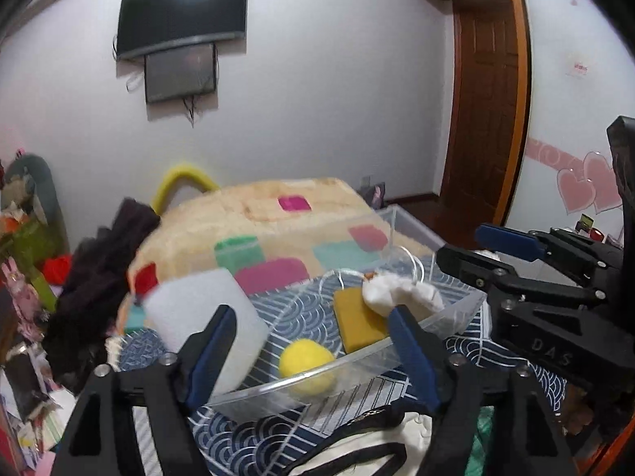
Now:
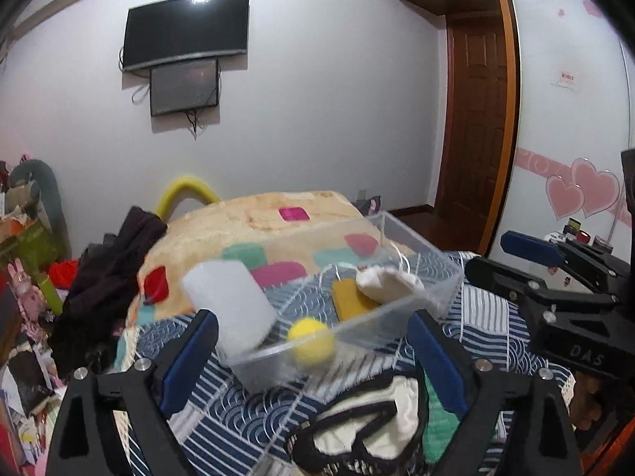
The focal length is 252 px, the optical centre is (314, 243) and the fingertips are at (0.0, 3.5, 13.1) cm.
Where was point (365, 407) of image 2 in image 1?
[369, 449]
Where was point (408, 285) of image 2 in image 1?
[427, 304]
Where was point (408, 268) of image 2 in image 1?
[423, 273]
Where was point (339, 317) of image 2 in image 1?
[341, 334]
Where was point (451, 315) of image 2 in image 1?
[469, 330]
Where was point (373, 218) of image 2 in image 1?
[383, 213]
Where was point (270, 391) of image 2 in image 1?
[261, 422]
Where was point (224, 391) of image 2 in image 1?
[210, 419]
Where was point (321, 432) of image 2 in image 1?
out of view
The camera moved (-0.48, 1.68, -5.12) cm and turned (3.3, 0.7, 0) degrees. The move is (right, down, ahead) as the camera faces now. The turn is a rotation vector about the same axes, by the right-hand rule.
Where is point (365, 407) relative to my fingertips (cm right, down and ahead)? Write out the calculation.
Same point in image 1: (369, 449)
Lens distortion: too large to triangulate
Depth: about 16.3 cm
Right of the camera: about 4.0 cm
Down from the camera: about 12.8 cm
Offset = (right, down, depth) - fingertips = (4.0, 12.8, 16.3) - (0.0, 3.5, 13.1) = (4.0, 9.3, 3.2) cm
Between the fingers? no
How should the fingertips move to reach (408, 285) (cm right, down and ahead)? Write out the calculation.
Same point in image 1: (427, 304)
Lens distortion: too large to triangulate
Depth: about 22.6 cm
Right of the camera: about 9.1 cm
Down from the camera: about 4.0 cm
Offset = (right, down, depth) - fingertips = (9.1, 4.0, 22.6) - (0.0, 3.5, 13.1) = (9.1, 0.5, 9.5) cm
Between the fingers? no
